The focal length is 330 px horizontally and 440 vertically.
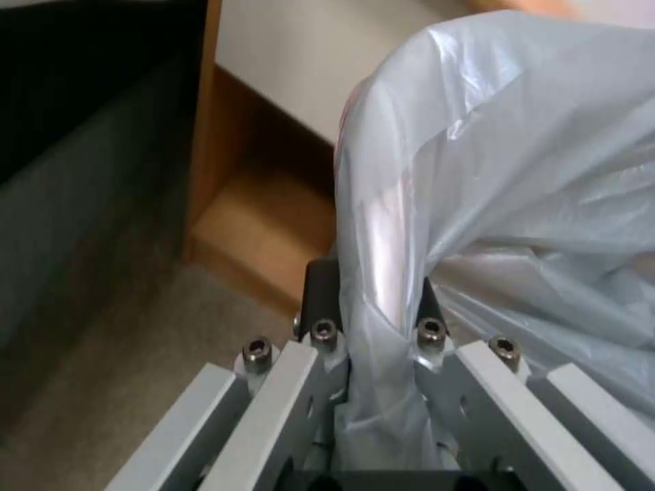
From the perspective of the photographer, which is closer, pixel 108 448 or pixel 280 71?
pixel 280 71

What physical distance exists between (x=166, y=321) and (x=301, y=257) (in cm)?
21.4

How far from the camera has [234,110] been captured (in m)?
0.46

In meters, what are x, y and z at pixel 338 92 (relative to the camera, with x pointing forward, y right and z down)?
(0.327, 0.010, -0.111)

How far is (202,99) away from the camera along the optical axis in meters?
0.37

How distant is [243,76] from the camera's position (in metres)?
0.35

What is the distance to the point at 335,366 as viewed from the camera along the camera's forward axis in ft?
0.31

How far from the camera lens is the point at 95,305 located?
0.45 metres

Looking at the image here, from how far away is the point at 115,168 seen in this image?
497mm

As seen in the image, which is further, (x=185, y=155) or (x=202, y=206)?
(x=185, y=155)

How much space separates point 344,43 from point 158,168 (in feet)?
1.42

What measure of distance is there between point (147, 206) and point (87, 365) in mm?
212

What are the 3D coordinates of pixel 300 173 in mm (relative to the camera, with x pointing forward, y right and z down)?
(652, -54, -103)

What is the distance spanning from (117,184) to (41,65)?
0.898 ft

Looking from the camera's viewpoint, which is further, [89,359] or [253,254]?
[253,254]

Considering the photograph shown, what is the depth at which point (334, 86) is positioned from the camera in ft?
1.06

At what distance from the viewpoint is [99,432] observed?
1.281 feet

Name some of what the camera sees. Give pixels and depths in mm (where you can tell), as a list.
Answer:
- garbage bag [478,171]
- table [205,137]: 397 mm
